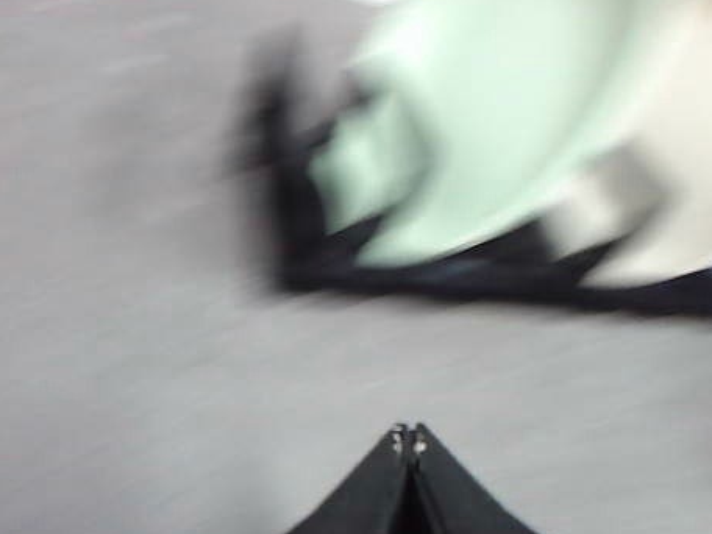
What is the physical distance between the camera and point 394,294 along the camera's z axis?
36.0 centimetres

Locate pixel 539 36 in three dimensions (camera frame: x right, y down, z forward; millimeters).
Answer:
(86, -108, 334)

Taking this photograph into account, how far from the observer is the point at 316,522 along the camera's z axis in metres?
0.09

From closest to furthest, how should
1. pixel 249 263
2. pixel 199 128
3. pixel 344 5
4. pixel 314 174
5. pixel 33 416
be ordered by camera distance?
pixel 33 416, pixel 249 263, pixel 314 174, pixel 199 128, pixel 344 5

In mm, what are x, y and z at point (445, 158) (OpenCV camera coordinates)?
(45, -55, 357)

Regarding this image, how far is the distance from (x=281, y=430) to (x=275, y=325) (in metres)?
0.06

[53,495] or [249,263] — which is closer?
[53,495]

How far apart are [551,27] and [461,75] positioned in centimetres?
5.4

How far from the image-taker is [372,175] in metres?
0.38

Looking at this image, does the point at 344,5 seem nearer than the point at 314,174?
No

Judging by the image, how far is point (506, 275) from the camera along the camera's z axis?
0.40 metres

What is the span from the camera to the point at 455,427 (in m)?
0.32

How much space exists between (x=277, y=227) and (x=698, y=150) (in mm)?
233

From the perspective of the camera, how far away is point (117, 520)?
0.780ft

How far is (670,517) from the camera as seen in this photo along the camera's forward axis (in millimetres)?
310

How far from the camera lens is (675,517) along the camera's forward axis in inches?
12.24

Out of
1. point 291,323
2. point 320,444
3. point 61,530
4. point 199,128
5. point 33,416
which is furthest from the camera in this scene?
point 199,128

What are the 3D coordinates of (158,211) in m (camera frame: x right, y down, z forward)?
(-0.102, -0.028, 0.379)

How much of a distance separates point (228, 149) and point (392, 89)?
118 millimetres

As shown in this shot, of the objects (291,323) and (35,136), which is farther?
(35,136)

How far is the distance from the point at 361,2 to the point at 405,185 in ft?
1.54

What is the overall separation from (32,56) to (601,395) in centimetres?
40.1

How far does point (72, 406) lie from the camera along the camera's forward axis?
0.27 metres
